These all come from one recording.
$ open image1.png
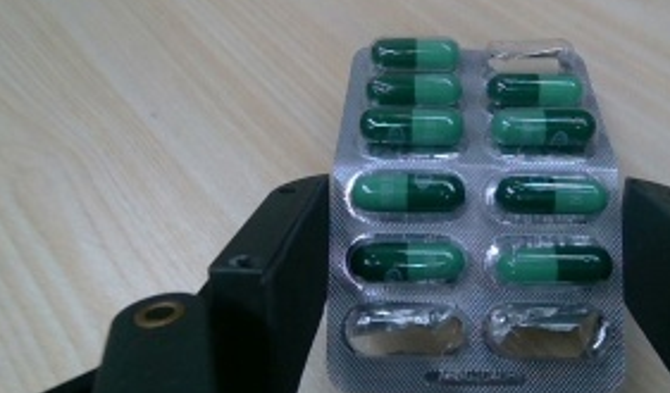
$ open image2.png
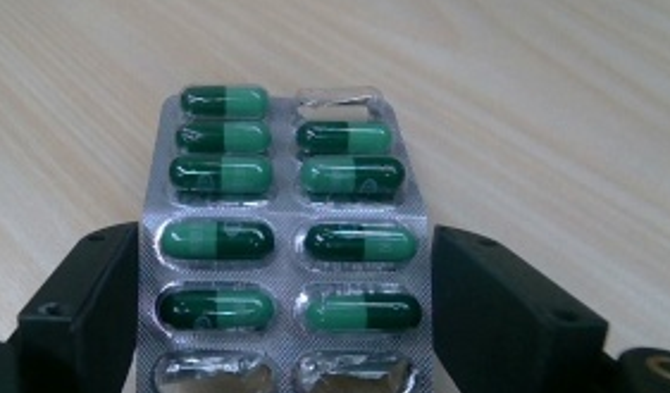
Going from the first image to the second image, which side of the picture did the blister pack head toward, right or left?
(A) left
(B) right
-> A
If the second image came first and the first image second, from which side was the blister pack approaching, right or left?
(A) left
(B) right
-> A
